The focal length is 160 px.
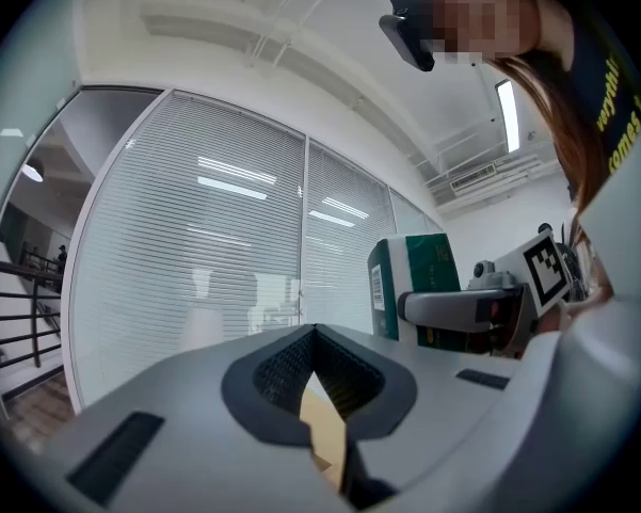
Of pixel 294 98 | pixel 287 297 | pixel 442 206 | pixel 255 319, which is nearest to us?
pixel 255 319

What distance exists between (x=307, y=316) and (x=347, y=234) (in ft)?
1.969

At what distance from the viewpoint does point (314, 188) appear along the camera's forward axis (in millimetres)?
1002

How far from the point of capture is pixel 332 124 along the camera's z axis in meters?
1.342

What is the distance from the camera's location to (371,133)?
1.834 m

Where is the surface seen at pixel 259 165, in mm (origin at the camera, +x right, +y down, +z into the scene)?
(-349, -522, 811)

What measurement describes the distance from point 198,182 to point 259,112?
2.278ft

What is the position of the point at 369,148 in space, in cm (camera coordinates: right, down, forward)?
(59.7, -128.2, 165.7)

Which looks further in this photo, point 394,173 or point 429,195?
point 429,195

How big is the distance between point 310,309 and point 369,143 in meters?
2.012

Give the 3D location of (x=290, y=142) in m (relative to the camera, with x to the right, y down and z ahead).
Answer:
(-0.208, -0.813, 0.980)

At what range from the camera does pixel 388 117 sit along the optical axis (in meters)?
1.621

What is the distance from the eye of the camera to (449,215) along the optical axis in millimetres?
2929

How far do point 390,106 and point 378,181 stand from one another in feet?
3.551

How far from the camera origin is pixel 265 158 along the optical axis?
0.839 meters

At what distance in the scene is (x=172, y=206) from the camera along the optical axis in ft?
1.741

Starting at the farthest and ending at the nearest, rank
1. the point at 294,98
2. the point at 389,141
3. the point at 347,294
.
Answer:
the point at 389,141, the point at 294,98, the point at 347,294

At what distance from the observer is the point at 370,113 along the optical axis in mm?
1706

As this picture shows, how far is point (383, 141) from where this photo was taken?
2.010m

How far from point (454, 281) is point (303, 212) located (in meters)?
0.865

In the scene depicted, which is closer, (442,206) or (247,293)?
(247,293)

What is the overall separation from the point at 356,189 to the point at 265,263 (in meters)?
0.996

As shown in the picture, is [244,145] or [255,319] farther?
[244,145]
